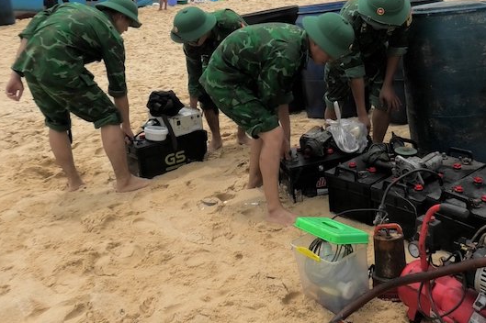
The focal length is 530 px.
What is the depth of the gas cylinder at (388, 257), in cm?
239.1
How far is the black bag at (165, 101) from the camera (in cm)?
423.4
